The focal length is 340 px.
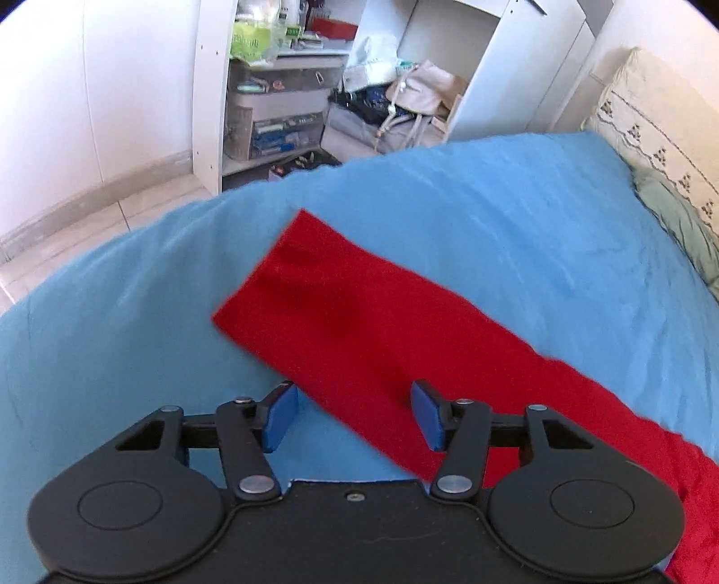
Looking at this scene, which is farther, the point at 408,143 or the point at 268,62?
the point at 408,143

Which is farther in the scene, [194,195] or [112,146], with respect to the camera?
[194,195]

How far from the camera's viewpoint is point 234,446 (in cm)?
7.4

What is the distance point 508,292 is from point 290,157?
843 millimetres

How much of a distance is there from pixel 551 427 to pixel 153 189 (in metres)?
1.115

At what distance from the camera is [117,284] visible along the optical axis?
163 millimetres

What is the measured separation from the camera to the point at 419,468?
5.96 inches

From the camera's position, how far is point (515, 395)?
18.4cm

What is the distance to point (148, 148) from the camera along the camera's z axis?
73.9 cm

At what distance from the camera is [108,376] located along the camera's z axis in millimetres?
133

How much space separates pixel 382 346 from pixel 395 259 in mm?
68

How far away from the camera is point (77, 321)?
143 mm

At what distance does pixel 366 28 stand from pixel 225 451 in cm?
94.3

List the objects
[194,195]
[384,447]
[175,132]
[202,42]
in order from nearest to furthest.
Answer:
1. [384,447]
2. [202,42]
3. [175,132]
4. [194,195]

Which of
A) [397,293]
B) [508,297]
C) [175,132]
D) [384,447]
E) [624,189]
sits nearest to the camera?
[384,447]

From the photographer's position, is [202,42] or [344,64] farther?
[344,64]

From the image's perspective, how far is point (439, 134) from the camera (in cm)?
69.9

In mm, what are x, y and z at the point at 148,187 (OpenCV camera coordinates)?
(-644, -378, 841)

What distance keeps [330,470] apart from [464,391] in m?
0.086

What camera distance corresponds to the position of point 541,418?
0.274ft

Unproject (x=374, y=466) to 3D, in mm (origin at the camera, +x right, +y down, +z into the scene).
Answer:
(8, 76, 149)

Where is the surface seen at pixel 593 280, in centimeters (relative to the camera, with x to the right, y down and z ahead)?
(26.5, -3.2, 30.7)

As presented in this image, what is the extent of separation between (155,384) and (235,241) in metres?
0.099
